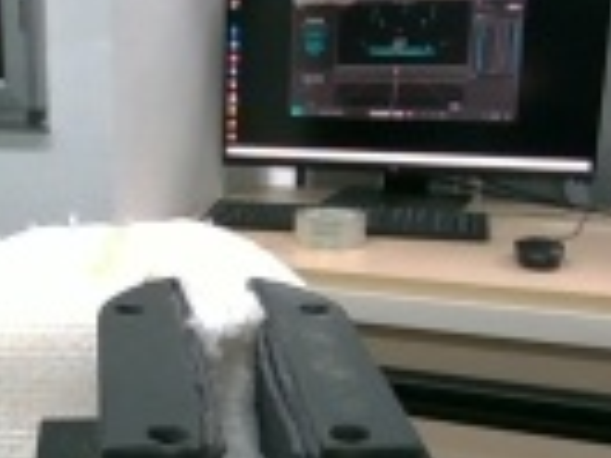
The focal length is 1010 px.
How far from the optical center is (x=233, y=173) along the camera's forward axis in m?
1.894

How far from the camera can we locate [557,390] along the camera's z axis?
1002 mm

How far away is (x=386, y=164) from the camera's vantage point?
176.8 centimetres

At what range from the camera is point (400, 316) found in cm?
132.1

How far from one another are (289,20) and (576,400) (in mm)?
978

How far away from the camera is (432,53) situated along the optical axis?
170.5 cm

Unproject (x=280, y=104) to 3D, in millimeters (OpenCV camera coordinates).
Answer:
(-52, -217, 1802)

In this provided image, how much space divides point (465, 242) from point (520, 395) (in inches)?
22.42

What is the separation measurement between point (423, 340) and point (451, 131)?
0.495 meters

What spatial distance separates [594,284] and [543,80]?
1.445 ft

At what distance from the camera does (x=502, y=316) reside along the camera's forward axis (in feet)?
4.221

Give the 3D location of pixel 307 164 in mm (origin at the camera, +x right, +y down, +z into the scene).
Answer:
(-3, -112, 1810)

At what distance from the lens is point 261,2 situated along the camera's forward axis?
1779 millimetres

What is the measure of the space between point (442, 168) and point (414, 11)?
25.8cm

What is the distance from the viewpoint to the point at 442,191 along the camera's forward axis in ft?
6.023

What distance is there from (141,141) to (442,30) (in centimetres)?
52.9

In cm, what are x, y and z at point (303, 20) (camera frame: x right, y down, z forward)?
(-1.2, -35.2, 176.3)

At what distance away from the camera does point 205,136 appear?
1.759m
